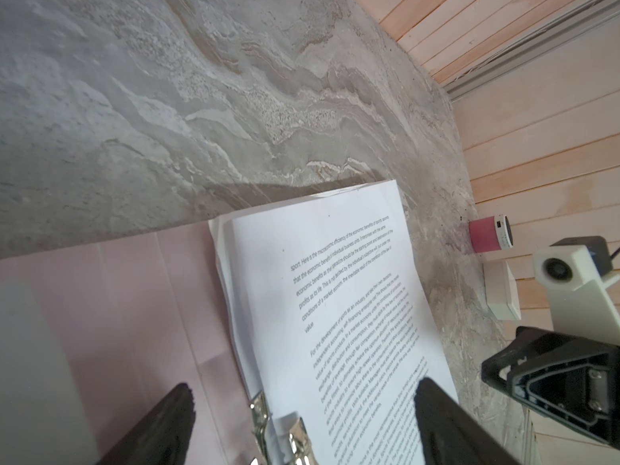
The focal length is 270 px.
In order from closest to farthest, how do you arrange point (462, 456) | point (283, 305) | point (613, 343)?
point (462, 456) < point (283, 305) < point (613, 343)

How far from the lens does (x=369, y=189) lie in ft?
0.750

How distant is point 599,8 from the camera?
19.98 inches

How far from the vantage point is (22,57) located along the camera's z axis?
9.0 centimetres

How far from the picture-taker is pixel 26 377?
0.073 m

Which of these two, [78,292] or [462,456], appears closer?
[462,456]

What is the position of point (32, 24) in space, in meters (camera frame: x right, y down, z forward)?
(-0.097, -0.068, 0.093)

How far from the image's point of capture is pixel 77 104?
98mm

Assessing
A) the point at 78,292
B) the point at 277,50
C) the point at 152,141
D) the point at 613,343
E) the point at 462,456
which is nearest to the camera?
the point at 462,456

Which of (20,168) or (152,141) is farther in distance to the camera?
(152,141)

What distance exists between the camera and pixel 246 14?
0.578 ft

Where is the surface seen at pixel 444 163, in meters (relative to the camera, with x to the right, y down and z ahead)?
(0.238, -0.113, 0.483)

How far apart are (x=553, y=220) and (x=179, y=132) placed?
75.1cm

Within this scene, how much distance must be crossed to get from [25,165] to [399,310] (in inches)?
9.57

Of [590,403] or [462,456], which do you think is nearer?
[462,456]

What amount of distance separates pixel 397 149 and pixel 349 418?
0.271 meters

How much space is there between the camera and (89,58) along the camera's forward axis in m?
0.104

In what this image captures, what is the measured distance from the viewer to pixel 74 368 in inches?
3.18

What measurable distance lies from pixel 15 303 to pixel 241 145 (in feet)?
0.364

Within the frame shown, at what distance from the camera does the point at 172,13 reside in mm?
136

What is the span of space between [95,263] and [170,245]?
0.026 m

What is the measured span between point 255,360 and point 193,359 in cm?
2.9

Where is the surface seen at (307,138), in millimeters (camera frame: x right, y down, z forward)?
(-2, -64, 198)
